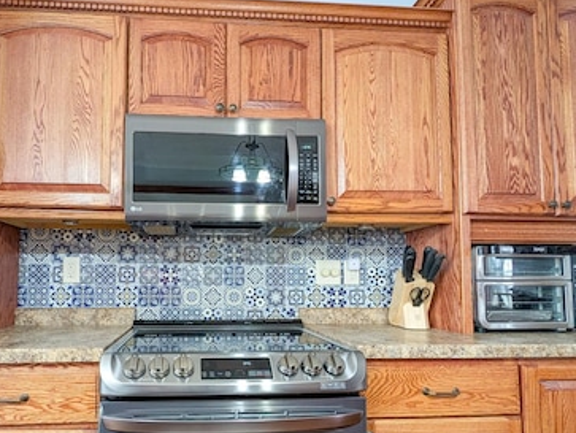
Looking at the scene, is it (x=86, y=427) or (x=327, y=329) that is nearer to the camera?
(x=86, y=427)

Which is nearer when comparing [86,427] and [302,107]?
[86,427]

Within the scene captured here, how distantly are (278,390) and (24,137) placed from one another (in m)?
1.25

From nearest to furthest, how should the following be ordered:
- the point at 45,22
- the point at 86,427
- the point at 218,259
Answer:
1. the point at 86,427
2. the point at 45,22
3. the point at 218,259

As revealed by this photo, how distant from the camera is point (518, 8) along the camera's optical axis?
2017mm

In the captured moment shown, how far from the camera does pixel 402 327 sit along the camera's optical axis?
1962 mm

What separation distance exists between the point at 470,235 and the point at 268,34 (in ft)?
3.56

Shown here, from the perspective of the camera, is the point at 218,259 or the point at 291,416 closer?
the point at 291,416

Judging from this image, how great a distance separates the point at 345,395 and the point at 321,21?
1.39m

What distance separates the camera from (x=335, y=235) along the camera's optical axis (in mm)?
2134

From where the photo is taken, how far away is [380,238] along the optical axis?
2.18 meters

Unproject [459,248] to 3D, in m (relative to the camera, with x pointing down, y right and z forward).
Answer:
(0.13, 0.63, 1.87)

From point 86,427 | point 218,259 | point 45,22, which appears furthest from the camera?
point 218,259

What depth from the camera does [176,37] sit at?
1.78m

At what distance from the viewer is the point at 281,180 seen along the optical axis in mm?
1741

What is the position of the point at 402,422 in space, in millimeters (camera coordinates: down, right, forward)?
(615, 330, 1392)

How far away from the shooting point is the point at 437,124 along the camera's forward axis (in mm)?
1970

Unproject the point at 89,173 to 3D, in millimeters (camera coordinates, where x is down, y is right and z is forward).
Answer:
(-154, -726, 1628)

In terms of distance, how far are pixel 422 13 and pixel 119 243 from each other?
1516 millimetres

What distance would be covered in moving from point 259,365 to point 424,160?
3.54 ft

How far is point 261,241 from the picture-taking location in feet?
6.73

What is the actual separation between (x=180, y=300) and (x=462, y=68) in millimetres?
1428

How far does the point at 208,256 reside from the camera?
6.54 ft
